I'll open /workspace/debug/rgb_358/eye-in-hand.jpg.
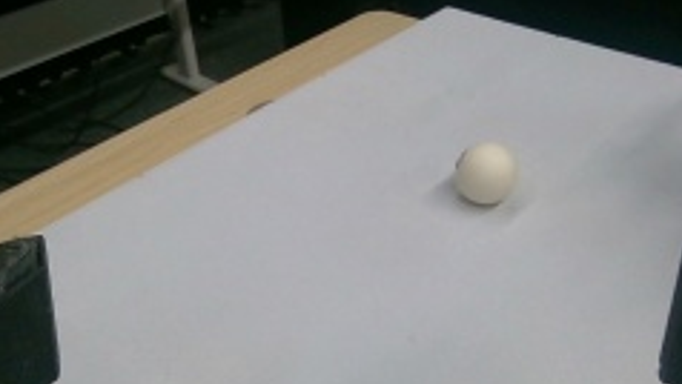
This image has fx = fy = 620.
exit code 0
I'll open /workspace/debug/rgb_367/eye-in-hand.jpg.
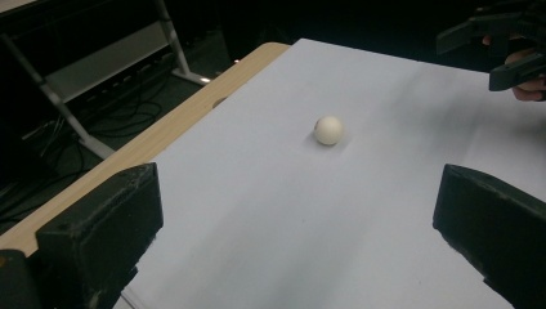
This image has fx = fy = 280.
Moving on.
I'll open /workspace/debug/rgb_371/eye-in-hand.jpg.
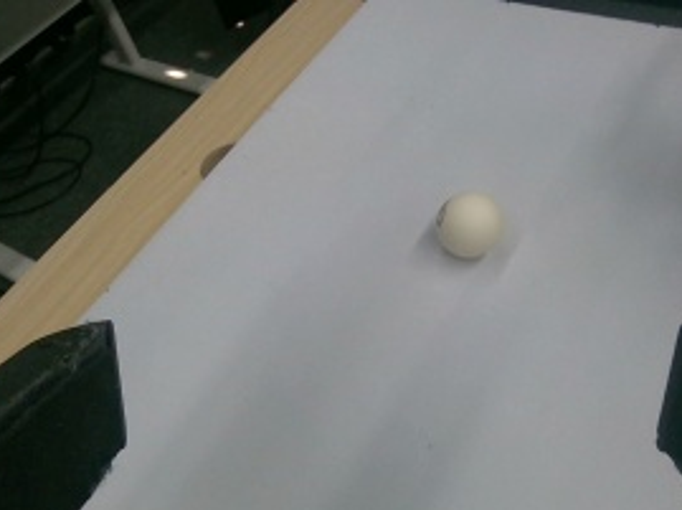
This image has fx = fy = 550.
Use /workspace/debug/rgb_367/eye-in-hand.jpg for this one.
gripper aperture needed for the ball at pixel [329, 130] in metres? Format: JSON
{"estimate_m": 0.039}
